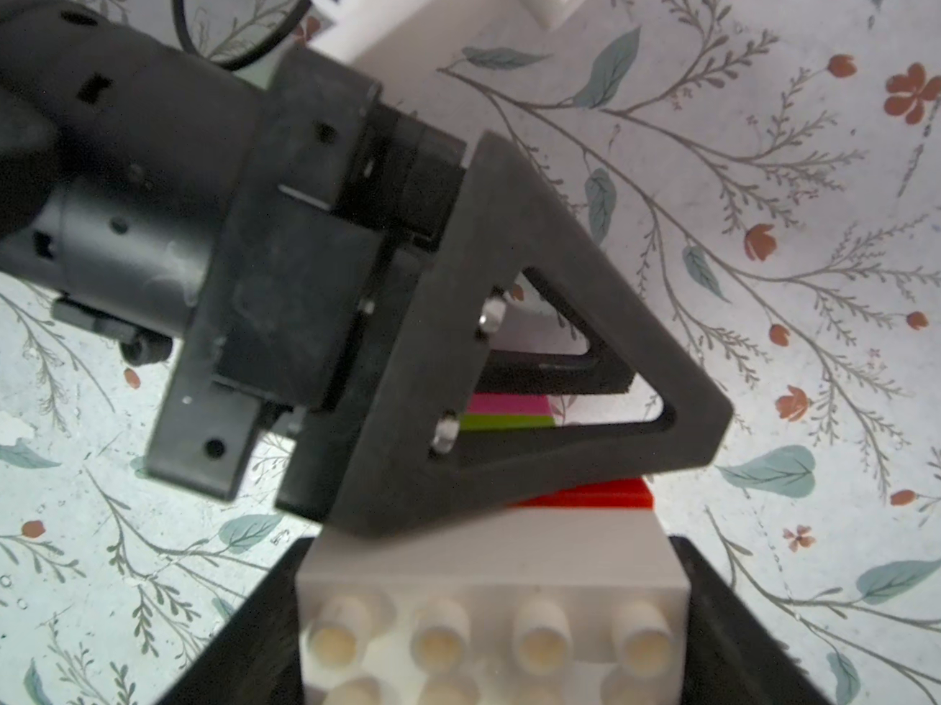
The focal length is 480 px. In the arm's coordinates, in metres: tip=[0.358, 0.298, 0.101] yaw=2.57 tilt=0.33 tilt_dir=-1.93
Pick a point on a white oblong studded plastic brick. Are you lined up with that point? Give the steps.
White oblong studded plastic brick: pixel (541, 639)
Spot straight below the gripper: (493, 568)
Gap right in the image ~ 0.009 m
Gap up in the image ~ 0.006 m (measured parallel to the ground, though from here the point appears below the landing spot)
Image right, in the arm's axes = (cos(yaw), sin(yaw)) = (cos(2.57), sin(2.57)) = (-0.841, 0.541)
Image up, in the arm's axes = (-sin(yaw), cos(yaw)) = (-0.541, -0.841)
Move = gap right * image right + gap up * image up = 0.009 * (-0.841, 0.541) + 0.006 * (-0.541, -0.841) = (-0.011, 0.000) m
Target = tip + move = (0.358, 0.298) + (-0.011, 0.000) = (0.347, 0.298) m
Distance to move = sqrt((-0.011)**2 + 0.000**2) = 0.011 m
Lined up (within 0.02 m)? 0.011 < 0.02, so yes
